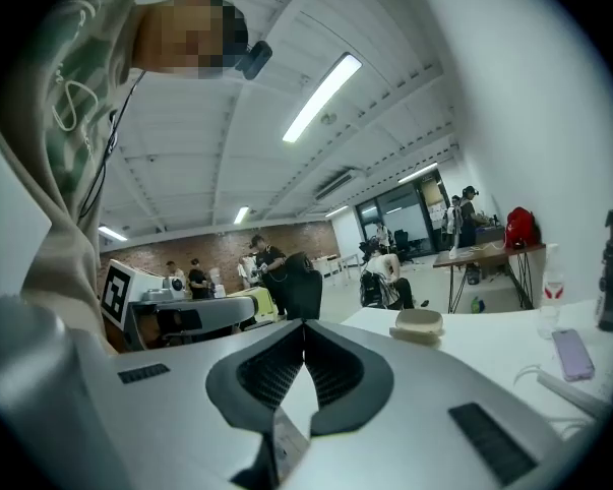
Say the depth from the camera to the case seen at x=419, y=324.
0.44 metres.
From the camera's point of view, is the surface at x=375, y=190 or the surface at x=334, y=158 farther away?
The surface at x=375, y=190.
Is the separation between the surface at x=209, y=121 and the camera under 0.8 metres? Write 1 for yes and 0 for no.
0
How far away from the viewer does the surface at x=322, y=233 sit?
5.53 metres.
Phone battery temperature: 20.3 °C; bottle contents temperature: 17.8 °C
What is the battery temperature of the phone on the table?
20.3 °C
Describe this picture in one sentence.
A fisheye view past a gripper's dark jaws shows a bright workspace with a white table, a phone and a bottle on the right, a person close by on the left, and several people working in the background near a brick wall.
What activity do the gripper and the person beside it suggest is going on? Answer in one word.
Demonstration
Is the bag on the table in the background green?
No, it's red.
